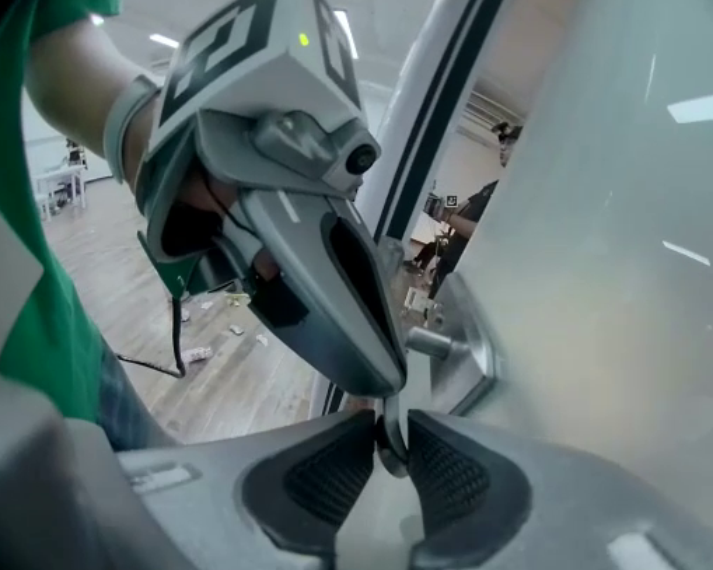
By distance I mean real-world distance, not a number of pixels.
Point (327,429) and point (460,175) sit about 489.9 cm from each other.
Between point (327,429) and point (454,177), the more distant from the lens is point (454,177).
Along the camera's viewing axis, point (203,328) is 129.9 cm out.
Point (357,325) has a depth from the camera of 8.1 cm.
